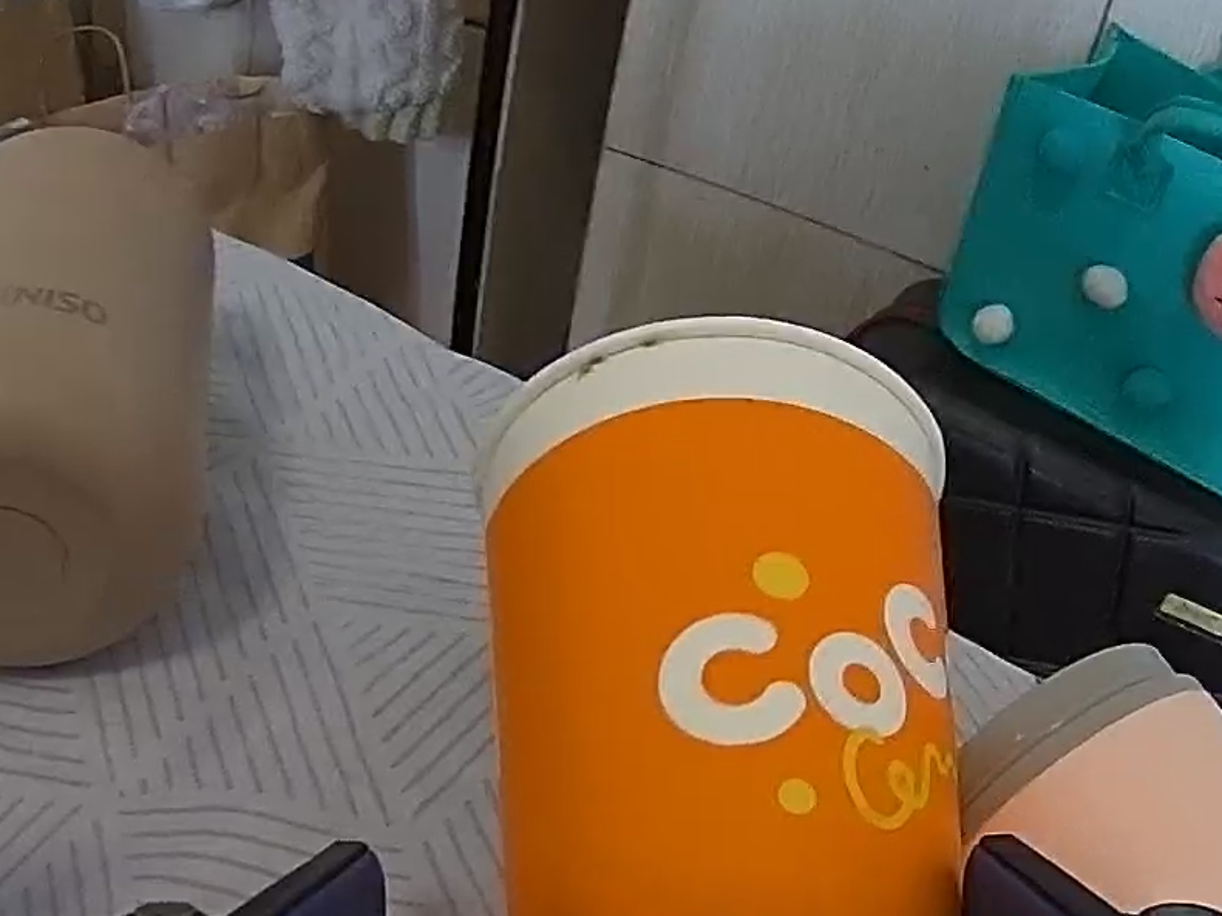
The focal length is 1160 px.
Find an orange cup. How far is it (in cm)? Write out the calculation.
Pixel: (714, 502)
Endpoints: (502, 763), (954, 742)
Size in pixels = √((954 - 502)² + (763 - 742)²) = 452 px
True size ≈ 6.2 cm
Distance = focal length × true size / size in pixels = 1160 × 6.2 / 452 = 15.9 cm
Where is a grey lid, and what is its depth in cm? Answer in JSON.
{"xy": [1108, 683], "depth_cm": 18.7}
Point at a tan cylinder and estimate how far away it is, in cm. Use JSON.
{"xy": [19, 453], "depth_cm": 16.9}
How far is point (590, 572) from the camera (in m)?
0.16
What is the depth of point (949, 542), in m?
0.73
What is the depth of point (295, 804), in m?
0.20
